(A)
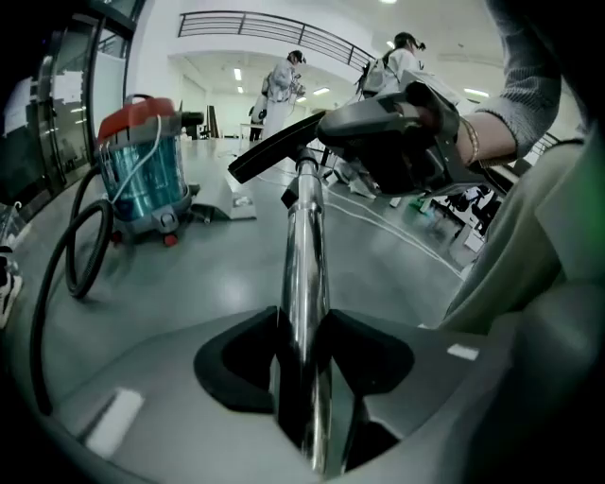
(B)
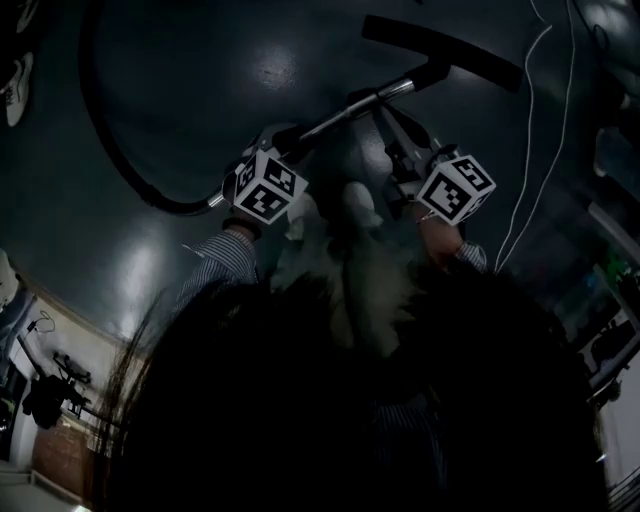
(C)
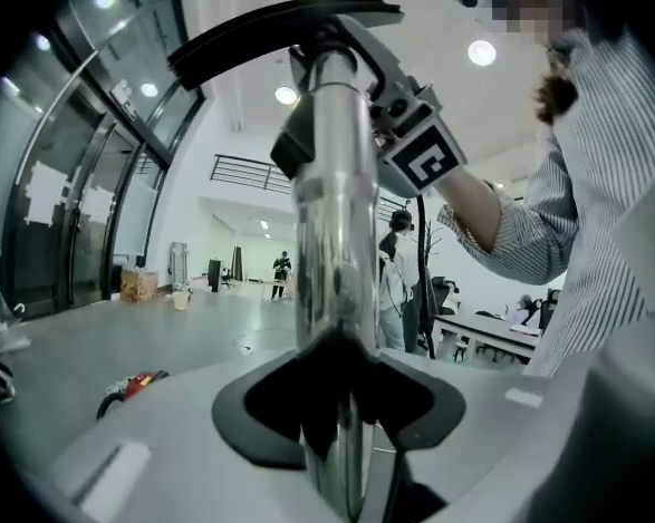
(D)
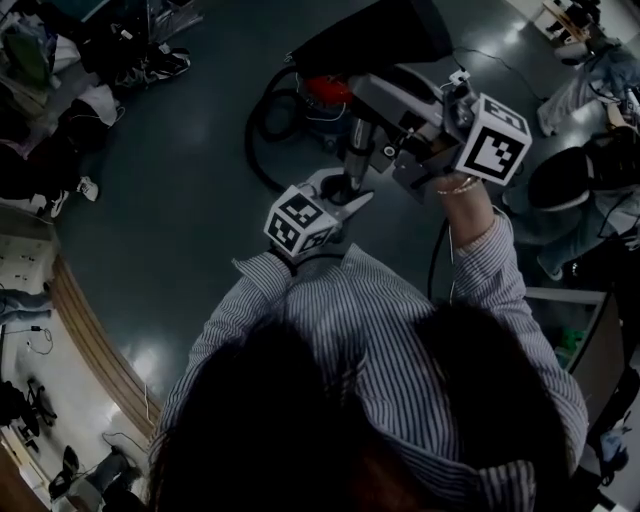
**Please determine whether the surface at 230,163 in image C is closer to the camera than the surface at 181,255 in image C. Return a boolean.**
false

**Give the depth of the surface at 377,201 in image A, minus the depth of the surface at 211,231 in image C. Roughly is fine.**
-3998 mm

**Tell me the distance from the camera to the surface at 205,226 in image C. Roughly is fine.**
4667 mm

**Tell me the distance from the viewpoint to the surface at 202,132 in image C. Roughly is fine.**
2938 mm

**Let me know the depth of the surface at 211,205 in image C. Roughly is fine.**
4483 mm

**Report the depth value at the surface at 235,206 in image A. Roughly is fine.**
622 mm

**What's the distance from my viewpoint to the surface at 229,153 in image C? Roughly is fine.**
4148 mm

